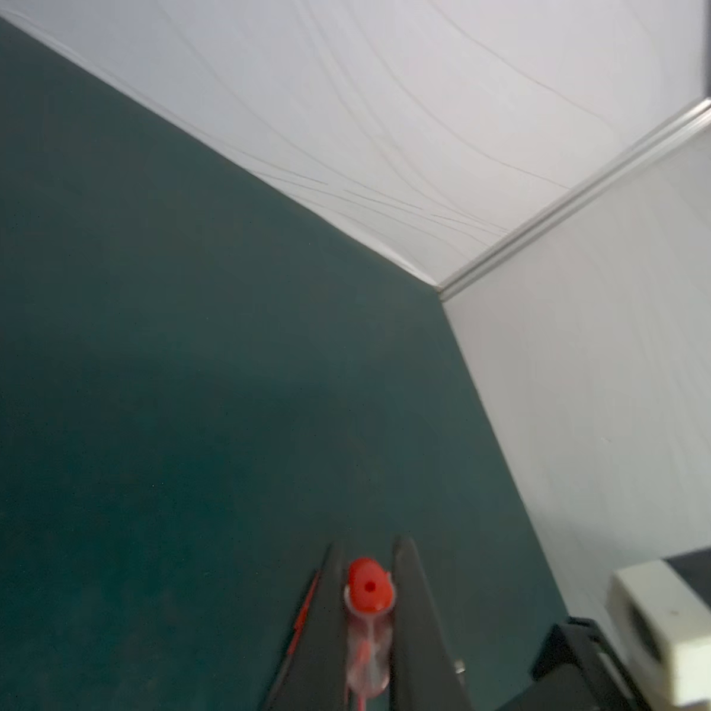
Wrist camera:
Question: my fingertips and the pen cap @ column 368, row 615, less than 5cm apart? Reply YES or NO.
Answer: YES.

